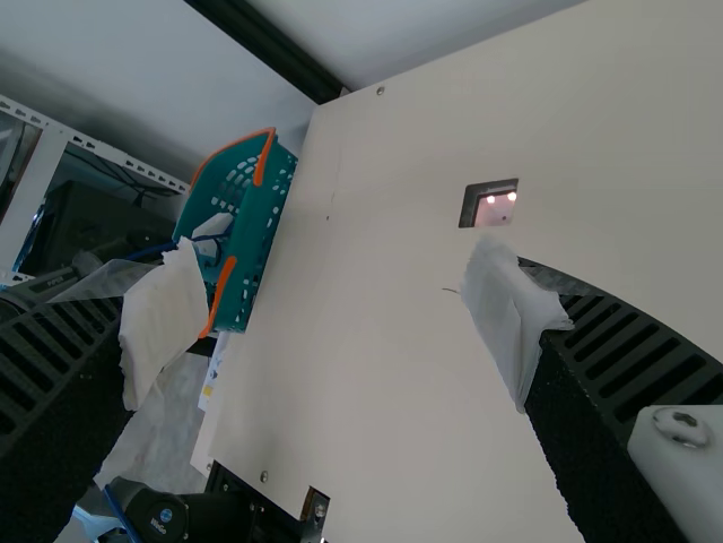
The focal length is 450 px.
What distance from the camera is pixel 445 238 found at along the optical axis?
48.4 centimetres

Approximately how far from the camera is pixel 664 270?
330 millimetres

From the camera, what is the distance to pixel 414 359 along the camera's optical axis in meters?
0.463

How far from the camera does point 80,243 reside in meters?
1.093

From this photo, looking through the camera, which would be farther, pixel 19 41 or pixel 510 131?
pixel 19 41

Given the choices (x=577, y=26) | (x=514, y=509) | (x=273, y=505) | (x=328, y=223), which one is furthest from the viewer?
(x=328, y=223)

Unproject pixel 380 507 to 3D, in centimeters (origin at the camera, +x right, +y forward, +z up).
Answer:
(1.7, 43.4, -23.3)

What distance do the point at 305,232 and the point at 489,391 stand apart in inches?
15.07

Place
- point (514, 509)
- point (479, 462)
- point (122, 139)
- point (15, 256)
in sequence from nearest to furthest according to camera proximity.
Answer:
point (514, 509), point (479, 462), point (15, 256), point (122, 139)

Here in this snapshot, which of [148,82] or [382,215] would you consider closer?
[382,215]

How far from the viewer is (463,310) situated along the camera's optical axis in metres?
0.441

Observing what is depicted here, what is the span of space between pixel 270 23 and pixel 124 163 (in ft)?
2.189

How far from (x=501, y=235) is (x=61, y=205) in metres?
1.084

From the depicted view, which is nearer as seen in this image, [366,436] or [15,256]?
[366,436]

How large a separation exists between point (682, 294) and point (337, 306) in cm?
36.9

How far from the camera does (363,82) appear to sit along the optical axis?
739mm

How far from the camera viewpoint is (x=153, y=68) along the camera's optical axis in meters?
0.840

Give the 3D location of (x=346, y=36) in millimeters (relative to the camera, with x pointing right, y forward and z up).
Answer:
(-24, 657, 348)

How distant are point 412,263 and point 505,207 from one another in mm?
119

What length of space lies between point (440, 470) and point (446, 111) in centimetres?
40.5

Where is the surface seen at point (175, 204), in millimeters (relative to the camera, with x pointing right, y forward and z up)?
(-553, 1309, 197)

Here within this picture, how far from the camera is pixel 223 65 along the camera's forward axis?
77.9cm

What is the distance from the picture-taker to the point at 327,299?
590mm
